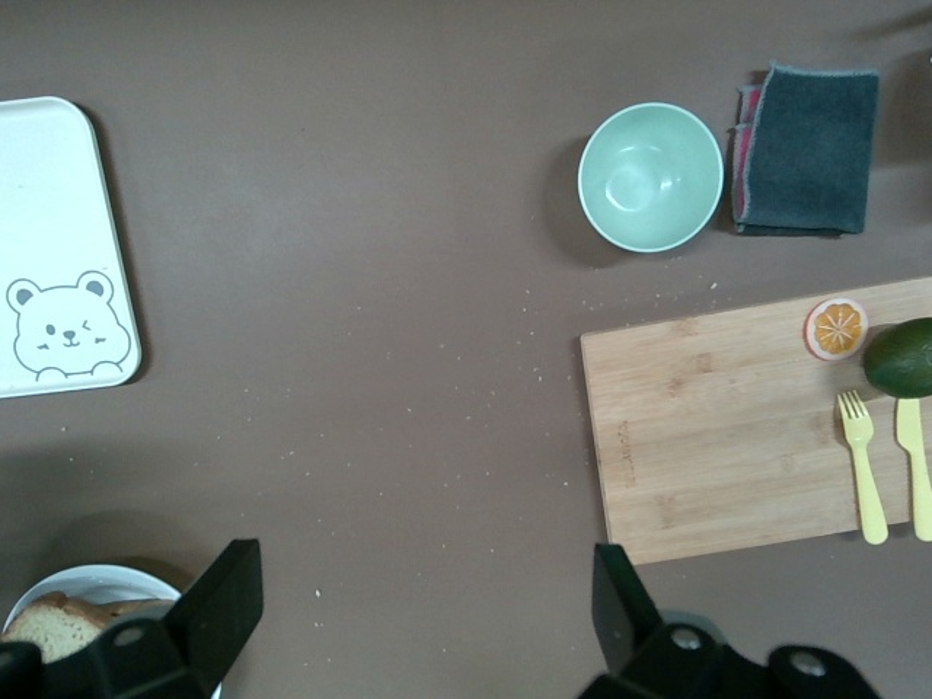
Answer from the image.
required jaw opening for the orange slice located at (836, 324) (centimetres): 5.5
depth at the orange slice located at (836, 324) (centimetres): 51.5
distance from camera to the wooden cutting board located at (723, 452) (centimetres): 54.0
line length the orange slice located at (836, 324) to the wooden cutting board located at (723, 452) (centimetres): 15.6
